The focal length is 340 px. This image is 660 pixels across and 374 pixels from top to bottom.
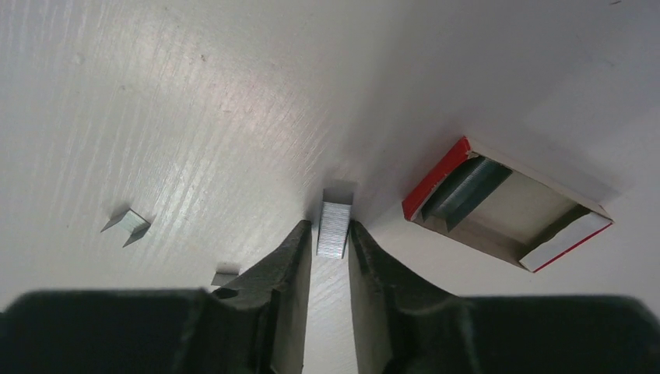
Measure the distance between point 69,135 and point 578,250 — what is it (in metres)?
0.219

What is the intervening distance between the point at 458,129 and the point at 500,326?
0.092 metres

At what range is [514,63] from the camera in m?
0.098

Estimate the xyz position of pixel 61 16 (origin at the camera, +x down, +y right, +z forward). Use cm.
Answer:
(-5.1, -8.2, 10.0)

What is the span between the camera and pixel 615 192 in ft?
0.414

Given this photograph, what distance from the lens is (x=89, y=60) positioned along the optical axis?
4.25 inches

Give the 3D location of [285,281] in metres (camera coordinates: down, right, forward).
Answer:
(0.023, -0.012, 0.081)

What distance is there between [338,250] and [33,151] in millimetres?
133

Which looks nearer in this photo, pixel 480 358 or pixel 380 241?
pixel 480 358

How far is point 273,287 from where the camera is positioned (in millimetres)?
77

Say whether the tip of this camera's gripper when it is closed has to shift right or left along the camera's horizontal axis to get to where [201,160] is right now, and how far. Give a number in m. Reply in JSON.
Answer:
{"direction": "left", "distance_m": 0.050}

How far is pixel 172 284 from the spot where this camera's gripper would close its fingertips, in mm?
107

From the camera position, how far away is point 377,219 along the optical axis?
0.475 feet

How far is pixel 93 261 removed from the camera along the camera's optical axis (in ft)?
0.599

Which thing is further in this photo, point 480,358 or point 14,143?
point 14,143

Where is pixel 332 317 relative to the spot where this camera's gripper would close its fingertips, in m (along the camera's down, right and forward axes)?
(0.061, 0.002, 0.052)

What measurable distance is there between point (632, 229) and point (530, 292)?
0.055 metres

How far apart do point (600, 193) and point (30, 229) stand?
0.854ft

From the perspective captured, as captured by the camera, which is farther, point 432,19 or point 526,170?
point 526,170

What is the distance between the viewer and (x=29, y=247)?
17.8 cm

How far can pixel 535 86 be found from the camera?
10.3cm

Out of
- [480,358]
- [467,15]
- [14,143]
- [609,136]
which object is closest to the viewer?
[480,358]

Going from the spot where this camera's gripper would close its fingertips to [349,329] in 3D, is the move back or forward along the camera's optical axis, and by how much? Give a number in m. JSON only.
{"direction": "forward", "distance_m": 0.062}

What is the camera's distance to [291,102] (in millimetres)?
112

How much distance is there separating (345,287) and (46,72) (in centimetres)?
15.5

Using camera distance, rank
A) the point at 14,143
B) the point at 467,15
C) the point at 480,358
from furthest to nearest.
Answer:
the point at 14,143 → the point at 467,15 → the point at 480,358

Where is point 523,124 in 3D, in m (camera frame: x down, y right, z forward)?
(-0.021, 0.064, 0.111)
